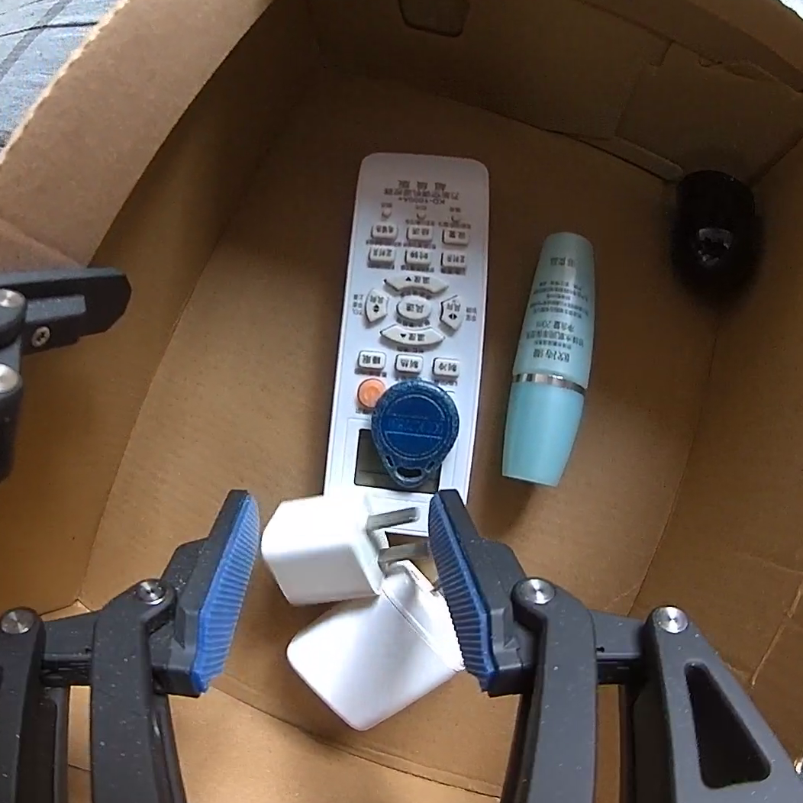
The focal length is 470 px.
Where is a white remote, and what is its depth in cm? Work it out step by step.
Pixel: (415, 272)
Edges: (340, 336), (481, 351)
Apparent size = √((481 - 340)² + (351 - 336)²) = 142 px
Real size ≈ 4.6 cm
Distance = focal length · real size / apparent size = 470 · 4.6 / 142 = 15.2 cm
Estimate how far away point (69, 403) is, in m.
0.14
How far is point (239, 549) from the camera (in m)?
0.10
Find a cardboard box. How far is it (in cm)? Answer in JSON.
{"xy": [352, 14], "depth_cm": 15.6}
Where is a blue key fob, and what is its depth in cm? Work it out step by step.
Pixel: (415, 421)
Edges: (385, 469), (439, 387)
Apparent size = √((439 - 385)² + (469 - 387)²) = 98 px
Real size ≈ 3.0 cm
Distance = focal length · real size / apparent size = 470 · 3.0 / 98 = 14.4 cm
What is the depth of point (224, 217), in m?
0.18
